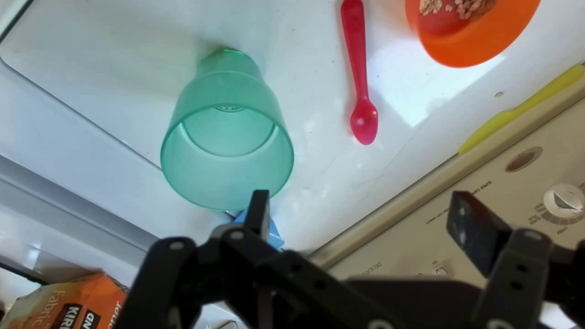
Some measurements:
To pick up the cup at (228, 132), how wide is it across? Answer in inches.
3.4 inches
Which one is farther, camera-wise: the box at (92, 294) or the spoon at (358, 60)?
the box
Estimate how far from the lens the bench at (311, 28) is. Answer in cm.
31.7 centimetres
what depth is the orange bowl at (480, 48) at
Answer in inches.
12.8 inches
